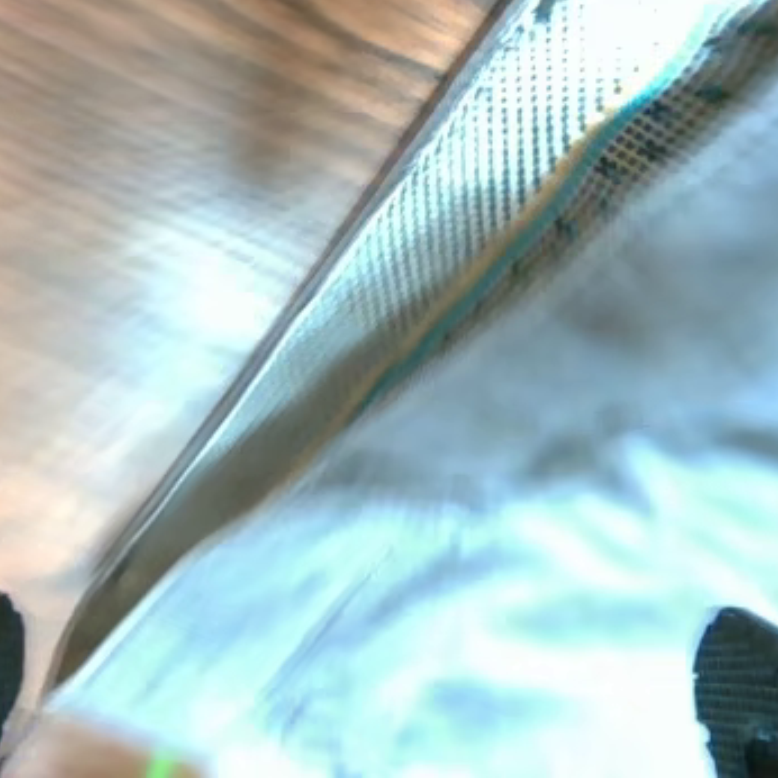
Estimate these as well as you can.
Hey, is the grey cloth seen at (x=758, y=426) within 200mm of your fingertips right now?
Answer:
Yes
